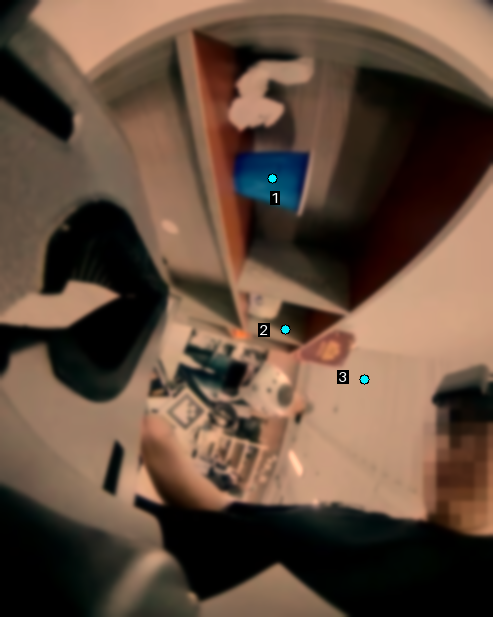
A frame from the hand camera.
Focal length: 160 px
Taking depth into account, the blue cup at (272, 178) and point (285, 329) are 49.5 cm apart.
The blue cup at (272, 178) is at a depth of 13.2 cm.
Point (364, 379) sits 240.6 cm from the camera.
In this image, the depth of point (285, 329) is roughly 57.0 cm.
